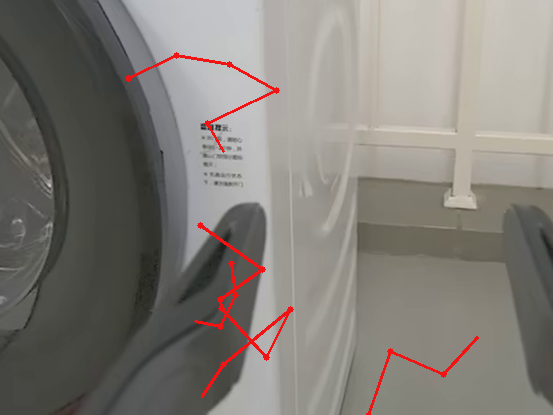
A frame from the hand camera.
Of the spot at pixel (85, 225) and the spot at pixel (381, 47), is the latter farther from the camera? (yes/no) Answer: Yes
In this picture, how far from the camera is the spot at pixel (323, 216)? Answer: 61.6 centimetres
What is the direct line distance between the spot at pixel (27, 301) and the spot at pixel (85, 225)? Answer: 11.0 centimetres
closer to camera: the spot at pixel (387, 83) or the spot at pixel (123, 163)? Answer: The spot at pixel (123, 163)
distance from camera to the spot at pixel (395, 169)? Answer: 148.2 centimetres
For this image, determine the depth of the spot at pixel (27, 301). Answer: 51.9 centimetres
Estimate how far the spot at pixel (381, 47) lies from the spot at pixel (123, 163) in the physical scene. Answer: 110.3 centimetres
